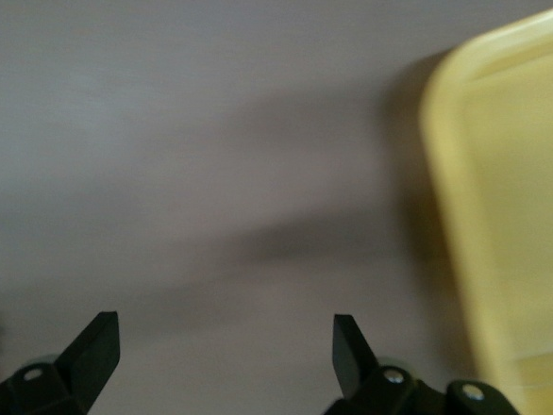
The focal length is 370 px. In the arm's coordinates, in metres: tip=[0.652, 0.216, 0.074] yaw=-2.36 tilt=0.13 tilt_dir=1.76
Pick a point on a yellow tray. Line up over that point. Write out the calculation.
Yellow tray: at (487, 104)
Going straight down, the gripper lands at: (244, 253)
Error right in the picture ≈ 0.144 m
Error up in the picture ≈ 0.095 m
Picture right, in the arm's axes = (cos(yaw), sin(yaw)) = (cos(-2.36), sin(-2.36)) = (-0.710, -0.704)
Picture up, in the arm's axes = (-sin(yaw), cos(yaw)) = (0.704, -0.710)
Move = error right × picture right + error up × picture up = 0.144 × (-0.710, -0.704) + 0.095 × (0.704, -0.710) = (-0.035, -0.169) m
New position = tip + move = (0.652, 0.216) + (-0.035, -0.169) = (0.617, 0.047) m
Distance to move = √((-0.035)² + (-0.169)²) = 0.173 m
Lined up before moving (within 0.02 m)? 0.173 ≥ 0.02, so no
